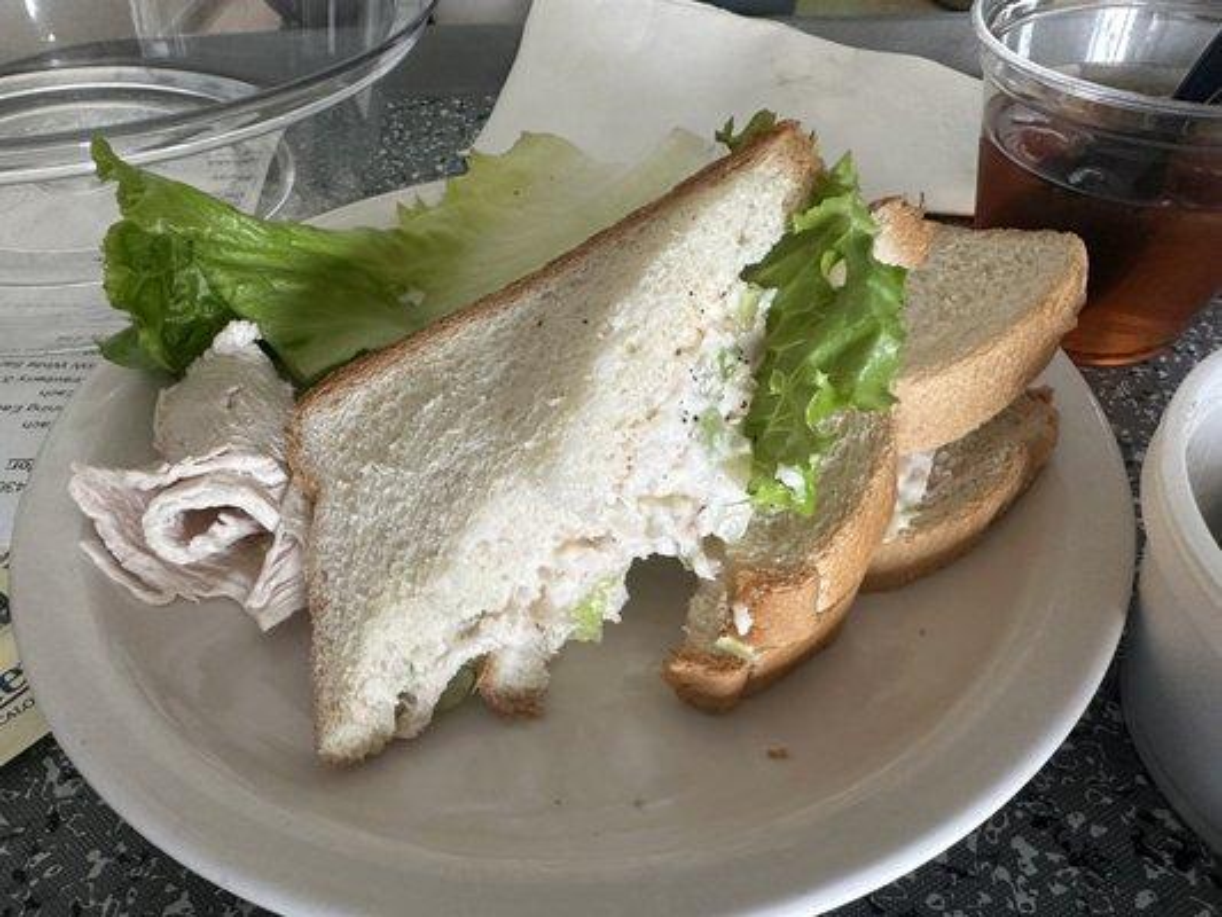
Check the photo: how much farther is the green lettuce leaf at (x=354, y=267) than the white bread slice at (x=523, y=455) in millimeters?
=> By about 72 millimeters.
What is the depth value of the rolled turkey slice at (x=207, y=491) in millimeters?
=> The rolled turkey slice at (x=207, y=491) sits about 357 millimeters away.
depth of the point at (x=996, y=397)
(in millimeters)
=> The depth is 384 millimeters.
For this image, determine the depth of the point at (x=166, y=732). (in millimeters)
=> Roughly 329 millimeters.
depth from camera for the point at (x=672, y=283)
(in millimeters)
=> 352 millimeters, roughly.
